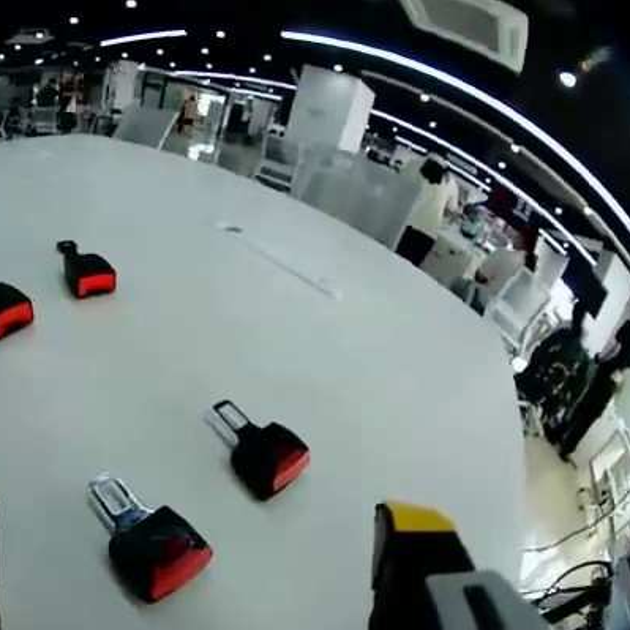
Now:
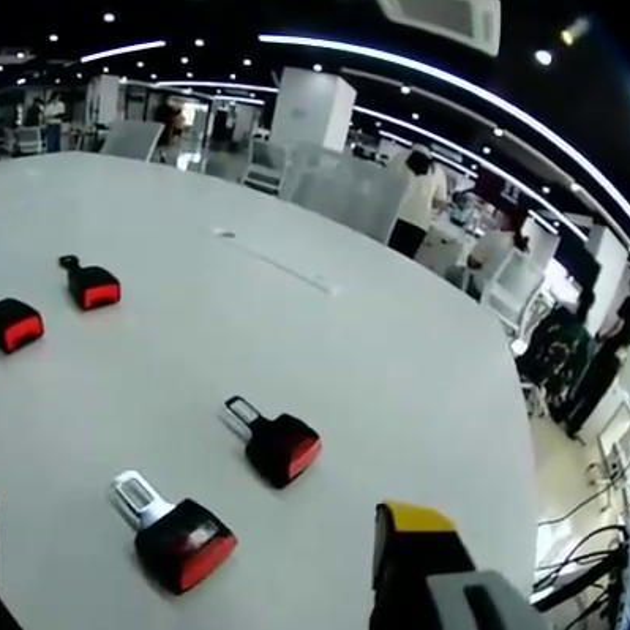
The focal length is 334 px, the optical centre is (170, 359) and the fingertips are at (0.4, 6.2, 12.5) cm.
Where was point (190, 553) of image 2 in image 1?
[164, 562]
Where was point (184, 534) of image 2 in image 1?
[159, 543]
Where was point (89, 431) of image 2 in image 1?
[72, 427]
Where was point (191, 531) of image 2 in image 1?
[167, 539]
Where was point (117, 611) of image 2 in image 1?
[89, 616]
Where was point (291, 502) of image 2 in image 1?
[275, 515]
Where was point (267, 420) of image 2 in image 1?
[256, 427]
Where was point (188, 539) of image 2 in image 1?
[163, 547]
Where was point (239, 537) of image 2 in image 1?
[215, 550]
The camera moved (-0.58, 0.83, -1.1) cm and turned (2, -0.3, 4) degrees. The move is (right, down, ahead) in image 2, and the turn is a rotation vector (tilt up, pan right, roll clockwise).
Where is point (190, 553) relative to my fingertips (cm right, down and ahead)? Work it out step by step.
In image 1: (164, 562)
Lens distortion: too large to triangulate
Estimated depth: about 16.7 cm
Right of the camera: about 1.1 cm
Down from the camera: about 11.0 cm
Offset = (right, down, depth) - fingertips = (1.1, 11.0, 16.7) - (0.4, 6.2, 12.5) = (0.7, 4.8, 4.2) cm
Between the fingers? no
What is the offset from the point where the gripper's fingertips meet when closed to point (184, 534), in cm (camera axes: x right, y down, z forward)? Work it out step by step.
In image 1: (159, 543)
Lens distortion: too large to triangulate
Estimated depth: about 17.6 cm
Right of the camera: about 0.8 cm
Down from the camera: about 10.3 cm
Offset = (right, down, depth) - fingertips = (0.8, 10.3, 17.6) - (0.4, 6.2, 12.5) = (0.4, 4.1, 5.1) cm
Between the fingers? no
